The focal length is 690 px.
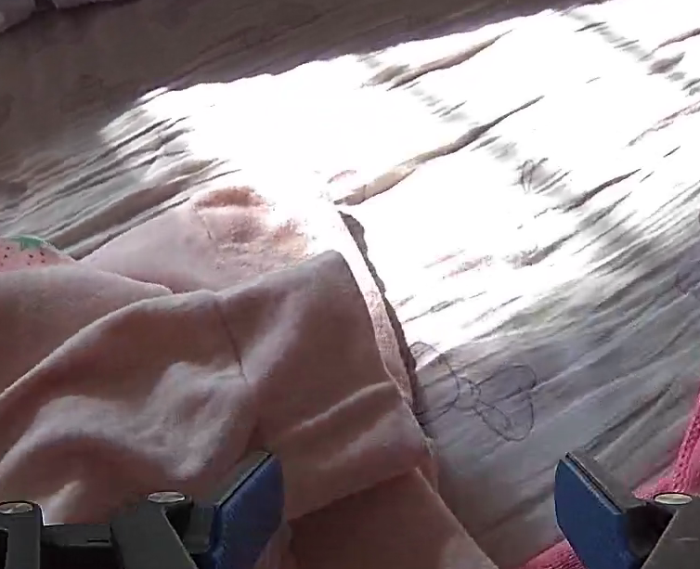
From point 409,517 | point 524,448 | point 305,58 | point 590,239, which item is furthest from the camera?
point 305,58

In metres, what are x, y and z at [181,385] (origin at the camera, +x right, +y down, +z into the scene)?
(-0.051, 0.030, 0.202)

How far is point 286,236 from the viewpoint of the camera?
0.292 meters

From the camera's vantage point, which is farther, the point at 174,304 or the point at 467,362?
the point at 467,362

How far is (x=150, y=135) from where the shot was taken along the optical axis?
364 mm

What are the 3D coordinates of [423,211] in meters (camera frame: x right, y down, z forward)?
(0.033, -0.033, 0.310)

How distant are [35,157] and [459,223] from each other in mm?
245

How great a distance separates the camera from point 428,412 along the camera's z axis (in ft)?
0.831

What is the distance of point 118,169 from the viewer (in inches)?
13.86

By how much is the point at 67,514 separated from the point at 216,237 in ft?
0.468

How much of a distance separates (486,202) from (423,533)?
16.3 cm

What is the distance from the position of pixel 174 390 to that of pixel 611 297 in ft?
0.583

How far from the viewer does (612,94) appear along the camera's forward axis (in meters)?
0.342

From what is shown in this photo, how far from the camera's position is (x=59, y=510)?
179 mm

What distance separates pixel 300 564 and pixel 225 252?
0.448 ft

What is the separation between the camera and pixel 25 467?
18.8 cm

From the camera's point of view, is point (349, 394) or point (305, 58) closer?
point (349, 394)

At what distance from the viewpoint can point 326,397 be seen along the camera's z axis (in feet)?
0.658

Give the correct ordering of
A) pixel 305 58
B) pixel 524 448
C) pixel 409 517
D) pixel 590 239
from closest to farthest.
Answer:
pixel 409 517, pixel 524 448, pixel 590 239, pixel 305 58

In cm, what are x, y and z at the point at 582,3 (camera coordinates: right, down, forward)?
(14.2, -17.9, 39.4)

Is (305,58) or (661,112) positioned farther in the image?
(305,58)

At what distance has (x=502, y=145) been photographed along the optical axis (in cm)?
32.8

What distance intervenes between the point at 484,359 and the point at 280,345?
92 millimetres
